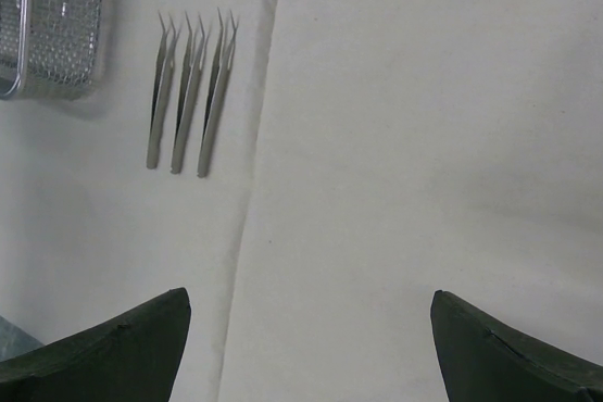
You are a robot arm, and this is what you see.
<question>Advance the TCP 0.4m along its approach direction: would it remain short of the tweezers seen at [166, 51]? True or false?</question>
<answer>false</answer>
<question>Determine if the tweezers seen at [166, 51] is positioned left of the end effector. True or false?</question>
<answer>true</answer>
